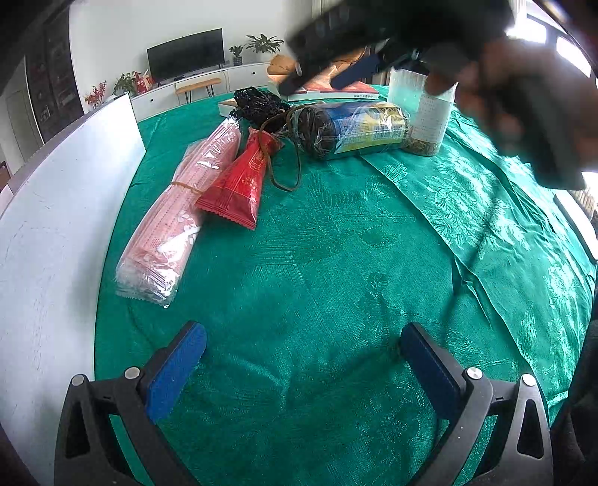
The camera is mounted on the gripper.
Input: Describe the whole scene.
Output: A table covered with a green patterned cloth holds a long pink item in clear plastic, a red packet, a wrapped roll and other items near its far side. A hand holding a dark device is blurred at the upper right, and a gripper's two jaws show at the bottom. In the background there is a room with a television on a white cabinet and some potted plants.
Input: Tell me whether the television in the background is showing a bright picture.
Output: No, its screen is dark.
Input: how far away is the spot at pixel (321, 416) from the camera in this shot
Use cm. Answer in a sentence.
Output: The depth is 8.6 centimetres.
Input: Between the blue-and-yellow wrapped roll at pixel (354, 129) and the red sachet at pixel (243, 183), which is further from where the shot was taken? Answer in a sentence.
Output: The blue-and-yellow wrapped roll is the more distant one.
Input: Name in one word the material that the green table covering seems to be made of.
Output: Fabric
